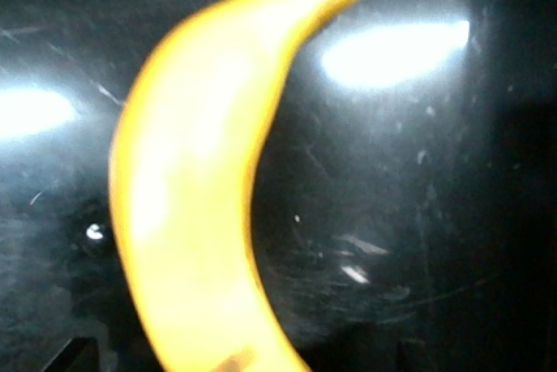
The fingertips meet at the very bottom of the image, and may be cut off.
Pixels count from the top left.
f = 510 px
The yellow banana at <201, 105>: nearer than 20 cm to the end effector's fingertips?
Yes.
